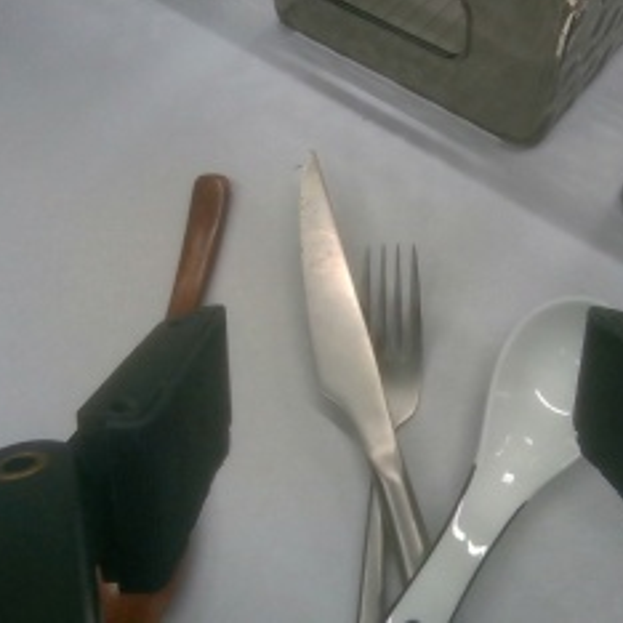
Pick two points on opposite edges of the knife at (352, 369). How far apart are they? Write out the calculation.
Actual span: about 1.9 cm
Edge pixels: (321, 378), (375, 363)
Span in the image = sqrt((375 - 321)^2 + (378 - 363)^2) = 56 px
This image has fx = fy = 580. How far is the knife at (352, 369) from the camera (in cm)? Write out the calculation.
Depth = focal length * actual span / span in the image = 580 * 1.9 / 56 = 19.7 cm
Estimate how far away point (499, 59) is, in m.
0.210
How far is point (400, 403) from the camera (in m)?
0.200
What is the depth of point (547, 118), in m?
0.232
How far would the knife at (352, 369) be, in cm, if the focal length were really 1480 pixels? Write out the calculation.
Depth = focal length * actual span / span in the image = 1480 * 1.9 / 56 = 50.2 cm
